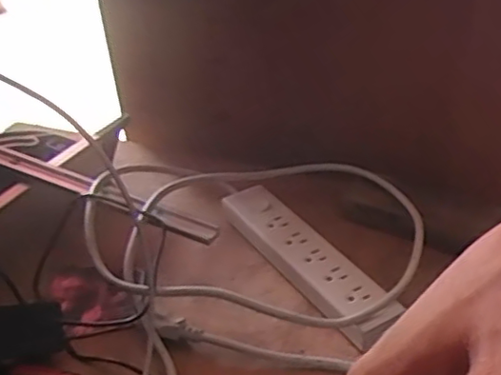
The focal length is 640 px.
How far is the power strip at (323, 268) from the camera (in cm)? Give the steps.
Edge pixels: (236, 192), (382, 333)
Actual size ≈ 19.3 cm
Apparent size = √((382 − 236)² + (333 − 192)²) = 203 px
Depth = focal length × actual size / apparent size = 640 × 19.3 / 203 = 60.8 cm
